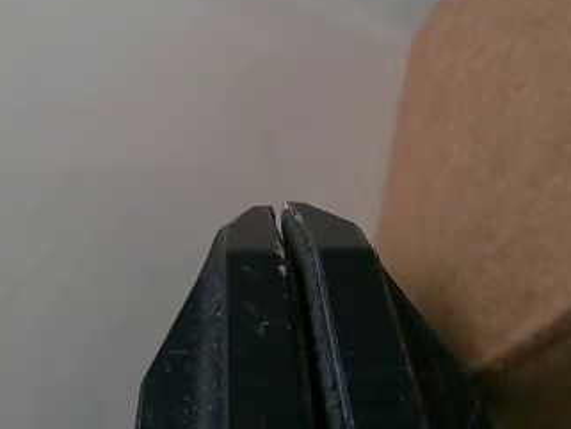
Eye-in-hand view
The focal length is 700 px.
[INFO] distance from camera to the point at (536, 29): 9 centimetres.
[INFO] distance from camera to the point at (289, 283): 7 centimetres.
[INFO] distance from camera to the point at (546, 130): 8 centimetres.
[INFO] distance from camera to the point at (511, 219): 8 centimetres.
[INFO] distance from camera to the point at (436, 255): 9 centimetres.
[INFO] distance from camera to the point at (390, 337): 7 centimetres.
